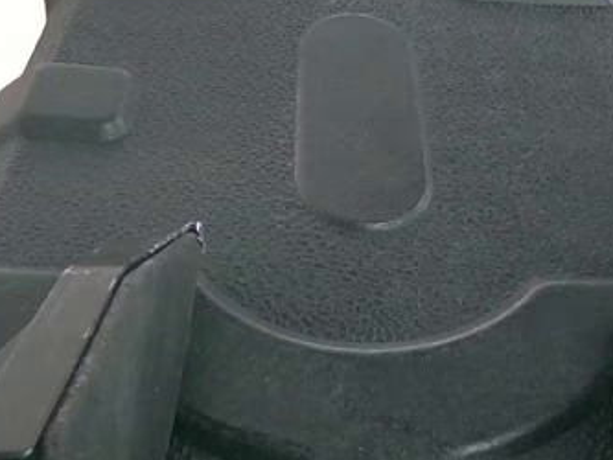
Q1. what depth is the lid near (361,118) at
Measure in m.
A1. Close to 0.132 metres.

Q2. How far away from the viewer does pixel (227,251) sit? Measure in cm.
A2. Somewhere near 11.2 centimetres.

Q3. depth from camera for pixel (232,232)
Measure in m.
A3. Looks like 0.115 metres.

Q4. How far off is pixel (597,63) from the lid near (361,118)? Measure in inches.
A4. Just about 2.1 inches.

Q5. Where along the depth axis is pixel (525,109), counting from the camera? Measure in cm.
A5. I'd say 13.6 centimetres.

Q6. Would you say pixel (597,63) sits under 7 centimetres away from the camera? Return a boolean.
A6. False

